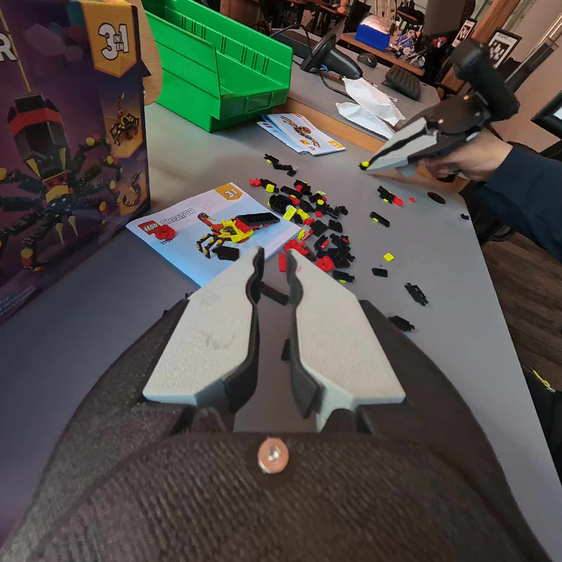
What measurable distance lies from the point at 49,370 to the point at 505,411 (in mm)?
325

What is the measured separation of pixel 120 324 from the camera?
0.168m

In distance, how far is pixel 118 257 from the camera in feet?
0.652

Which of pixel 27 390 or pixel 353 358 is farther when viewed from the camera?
pixel 27 390

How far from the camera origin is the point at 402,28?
14.263 ft

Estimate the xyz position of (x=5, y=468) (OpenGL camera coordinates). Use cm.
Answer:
(-12.3, -8.3, -11.5)

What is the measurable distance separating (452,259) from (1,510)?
1.426 feet

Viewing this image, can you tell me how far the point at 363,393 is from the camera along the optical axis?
0.216 feet

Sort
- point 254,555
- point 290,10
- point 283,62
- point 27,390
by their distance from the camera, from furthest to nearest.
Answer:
point 290,10 → point 283,62 → point 27,390 → point 254,555

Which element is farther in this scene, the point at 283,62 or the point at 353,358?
the point at 283,62

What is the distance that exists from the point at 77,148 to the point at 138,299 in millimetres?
98

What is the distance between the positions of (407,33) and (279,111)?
314.6 cm

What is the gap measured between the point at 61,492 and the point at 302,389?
0.178 ft

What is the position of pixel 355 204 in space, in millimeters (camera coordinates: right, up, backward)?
(104, 108, -366)

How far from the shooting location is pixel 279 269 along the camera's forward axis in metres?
0.243

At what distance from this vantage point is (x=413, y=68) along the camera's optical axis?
203.5cm

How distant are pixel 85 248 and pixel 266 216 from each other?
16.1 cm

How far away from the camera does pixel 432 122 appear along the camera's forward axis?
1.257 feet

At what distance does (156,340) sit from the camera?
79 mm

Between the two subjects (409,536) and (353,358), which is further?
(353,358)

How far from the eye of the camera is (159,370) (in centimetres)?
7.0

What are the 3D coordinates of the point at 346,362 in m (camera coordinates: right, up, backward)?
(0.018, -0.023, -0.073)

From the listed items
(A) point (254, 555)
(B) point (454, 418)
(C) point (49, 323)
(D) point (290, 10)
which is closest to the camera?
(A) point (254, 555)
